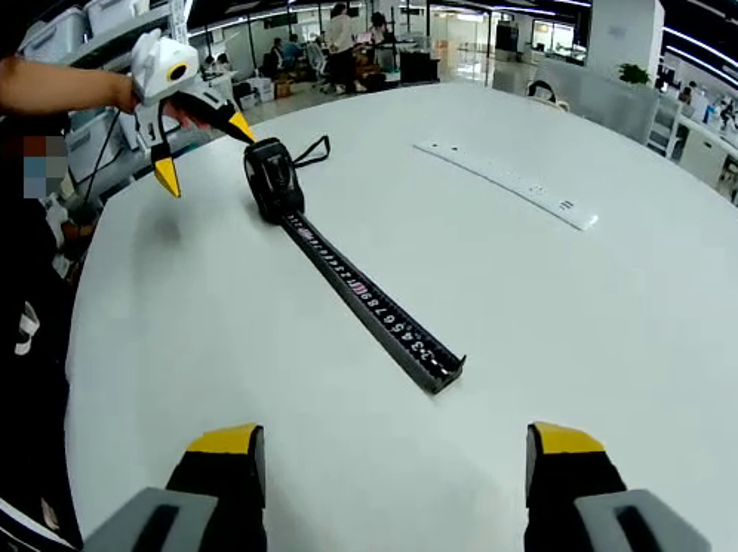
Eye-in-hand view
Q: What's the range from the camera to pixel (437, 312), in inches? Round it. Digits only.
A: 9
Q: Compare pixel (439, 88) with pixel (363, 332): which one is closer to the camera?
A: pixel (363, 332)
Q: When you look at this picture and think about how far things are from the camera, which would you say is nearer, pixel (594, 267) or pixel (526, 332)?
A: pixel (526, 332)
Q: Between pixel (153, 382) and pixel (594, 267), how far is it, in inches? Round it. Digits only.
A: 16
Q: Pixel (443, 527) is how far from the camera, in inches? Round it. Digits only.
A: 5
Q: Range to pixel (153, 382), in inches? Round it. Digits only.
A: 8
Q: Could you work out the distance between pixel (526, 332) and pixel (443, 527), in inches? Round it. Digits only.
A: 6
